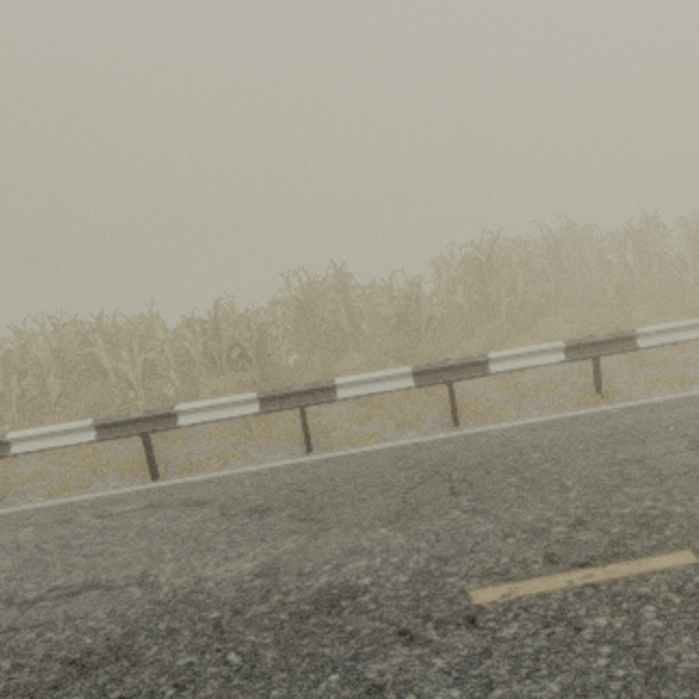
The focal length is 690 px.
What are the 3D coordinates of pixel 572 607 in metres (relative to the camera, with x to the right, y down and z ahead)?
(1.62, 1.85, 4.92)

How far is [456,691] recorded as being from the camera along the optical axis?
4405 millimetres

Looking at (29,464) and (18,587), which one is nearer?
(18,587)

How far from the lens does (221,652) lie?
5253mm

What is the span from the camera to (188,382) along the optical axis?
1312cm

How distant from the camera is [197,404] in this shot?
8964mm

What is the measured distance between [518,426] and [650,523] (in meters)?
2.95

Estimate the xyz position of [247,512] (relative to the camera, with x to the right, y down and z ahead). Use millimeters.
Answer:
(-1035, 1694, 7522)

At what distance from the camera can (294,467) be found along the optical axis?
8629mm

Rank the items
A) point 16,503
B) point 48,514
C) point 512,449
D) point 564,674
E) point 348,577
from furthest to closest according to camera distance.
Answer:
1. point 16,503
2. point 48,514
3. point 512,449
4. point 348,577
5. point 564,674

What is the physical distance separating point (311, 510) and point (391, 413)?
332cm

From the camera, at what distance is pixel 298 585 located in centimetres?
590

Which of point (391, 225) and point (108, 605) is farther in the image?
point (391, 225)

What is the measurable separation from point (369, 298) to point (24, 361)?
22.1 ft

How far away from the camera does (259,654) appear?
5136 mm

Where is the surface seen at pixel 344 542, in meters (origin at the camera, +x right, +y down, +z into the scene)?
(-0.02, 1.75, 6.45)

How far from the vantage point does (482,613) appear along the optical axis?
5.06 meters

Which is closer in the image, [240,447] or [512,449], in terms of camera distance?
[512,449]

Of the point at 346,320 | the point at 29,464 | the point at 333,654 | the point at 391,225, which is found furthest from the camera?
the point at 391,225

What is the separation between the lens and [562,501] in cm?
640
